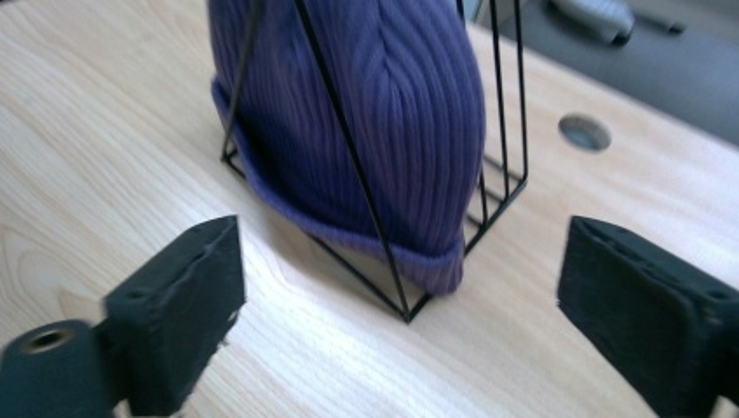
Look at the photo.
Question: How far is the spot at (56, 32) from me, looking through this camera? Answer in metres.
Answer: I'd estimate 0.380 metres.

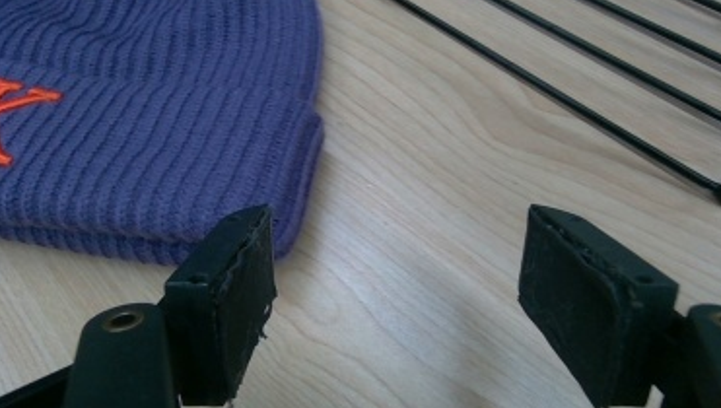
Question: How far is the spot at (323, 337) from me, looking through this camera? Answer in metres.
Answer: I'd estimate 0.136 metres.

